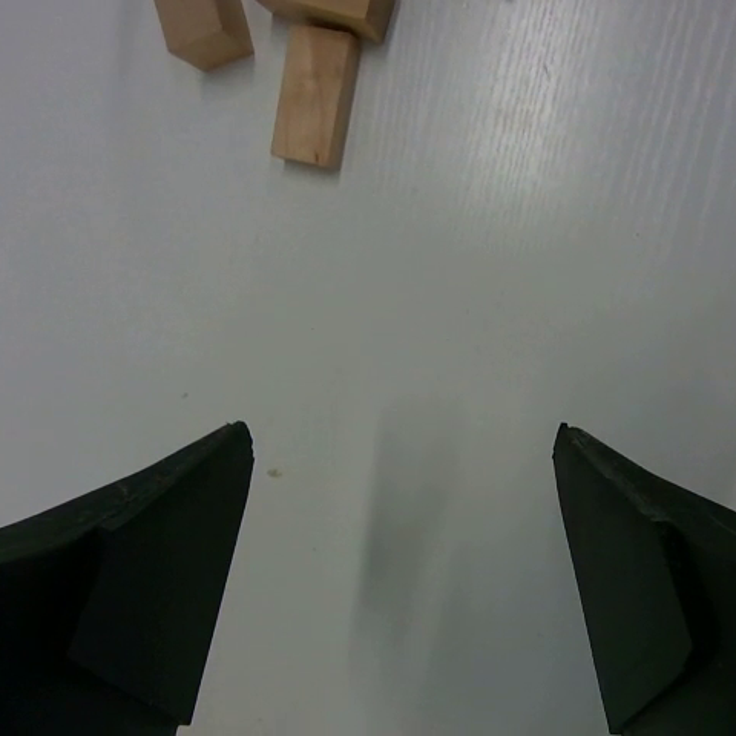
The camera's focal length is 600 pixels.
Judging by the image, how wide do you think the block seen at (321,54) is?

27 mm, roughly.

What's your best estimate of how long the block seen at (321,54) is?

It measures roughly 50 mm.

